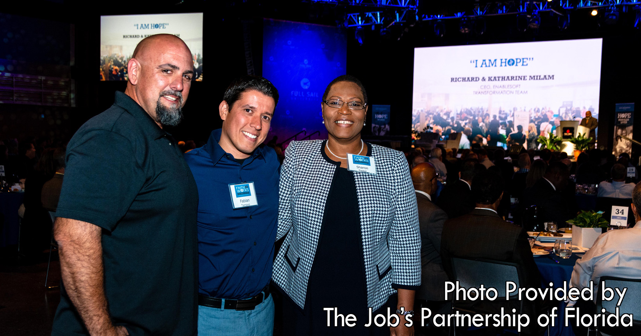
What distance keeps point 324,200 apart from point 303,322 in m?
0.52

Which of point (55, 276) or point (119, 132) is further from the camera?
point (55, 276)

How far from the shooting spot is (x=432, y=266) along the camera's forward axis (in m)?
3.45

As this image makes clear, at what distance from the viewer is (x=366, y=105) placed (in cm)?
199

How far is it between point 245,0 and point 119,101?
446 inches

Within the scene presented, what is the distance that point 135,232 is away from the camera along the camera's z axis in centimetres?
130

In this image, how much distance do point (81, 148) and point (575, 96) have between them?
14954 mm

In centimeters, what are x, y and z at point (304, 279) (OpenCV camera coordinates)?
(-6, 45, 184)

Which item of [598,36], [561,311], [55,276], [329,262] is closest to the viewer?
[329,262]

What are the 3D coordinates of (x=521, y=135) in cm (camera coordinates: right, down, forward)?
(624, -102, 1416)

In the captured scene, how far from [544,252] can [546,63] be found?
12.0 meters

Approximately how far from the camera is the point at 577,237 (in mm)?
3668

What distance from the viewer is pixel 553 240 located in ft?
12.7

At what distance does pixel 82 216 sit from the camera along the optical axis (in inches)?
45.9

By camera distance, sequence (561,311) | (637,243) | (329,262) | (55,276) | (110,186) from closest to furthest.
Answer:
(110,186)
(329,262)
(637,243)
(561,311)
(55,276)

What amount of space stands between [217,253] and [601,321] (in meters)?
2.28

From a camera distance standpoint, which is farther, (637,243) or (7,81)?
(7,81)

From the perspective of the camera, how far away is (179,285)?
56.5 inches

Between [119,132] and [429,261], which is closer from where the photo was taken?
[119,132]

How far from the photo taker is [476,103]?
47.8 ft

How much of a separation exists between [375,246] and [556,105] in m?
13.8

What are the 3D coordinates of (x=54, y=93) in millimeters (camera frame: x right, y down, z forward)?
(-8453, -2376, 14508)

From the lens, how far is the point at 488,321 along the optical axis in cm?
301
